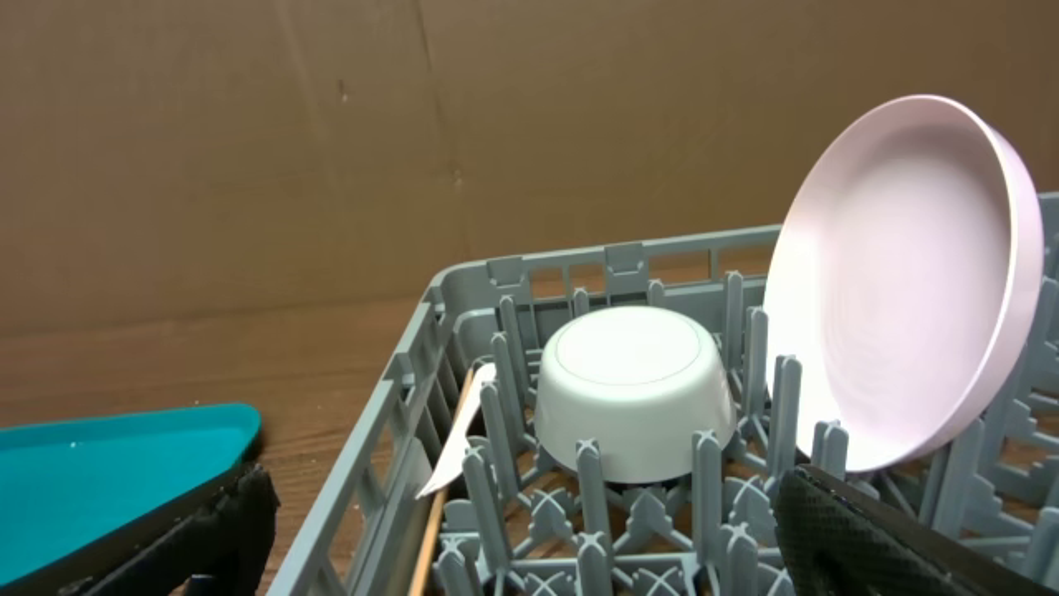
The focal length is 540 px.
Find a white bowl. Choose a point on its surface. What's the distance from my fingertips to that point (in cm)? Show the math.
Where the fingertips would meet: pixel (523, 493), depth ≈ 9.5 cm
White bowl: pixel (634, 391), depth ≈ 26.6 cm
Forward = object depth - fingertip depth = 26.6 - 9.5 = 17.1 cm
Right of the fingertips ≈ 5.4 cm
Down from the fingertips ≈ 1.3 cm
Total distance = sqrt(forward^2 + right^2 + down^2) = sqrt(17.1^2 + 5.4^2 + 1.3^2) = 18.0 cm
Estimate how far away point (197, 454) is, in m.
0.429
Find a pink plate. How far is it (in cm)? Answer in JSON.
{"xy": [902, 290], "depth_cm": 26.1}
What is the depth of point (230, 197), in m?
0.626
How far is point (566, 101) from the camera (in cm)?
54.3
